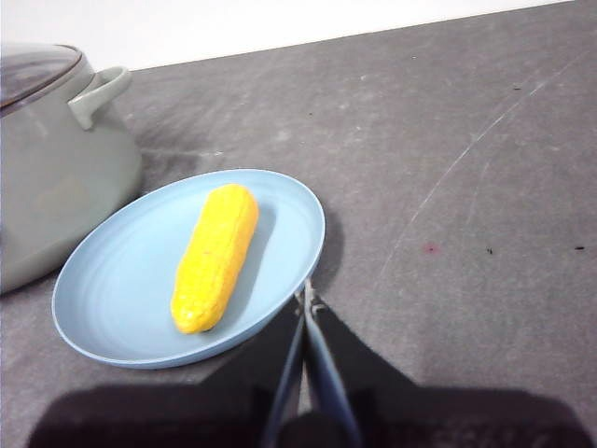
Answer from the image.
Question: closer one? the corn at (x=212, y=260) / the plate at (x=115, y=284)
Reply in plain English.
Answer: the corn

Question: What does the corn at (x=212, y=260) measure across? Reply in plain English.
Answer: Maybe 4 centimetres.

